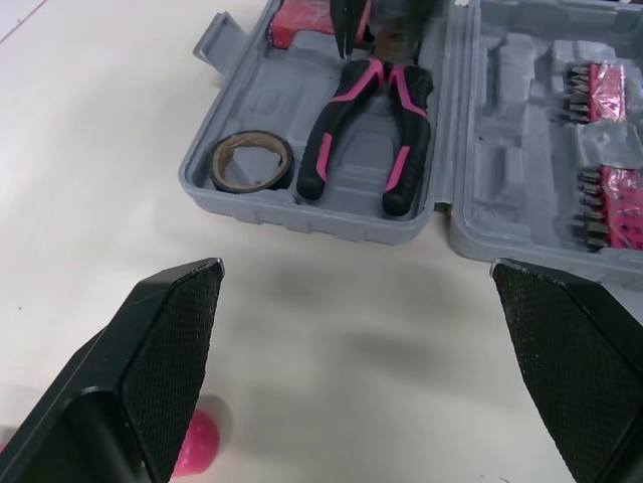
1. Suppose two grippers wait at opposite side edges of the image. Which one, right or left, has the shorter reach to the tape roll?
left
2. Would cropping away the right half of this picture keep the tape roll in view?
yes
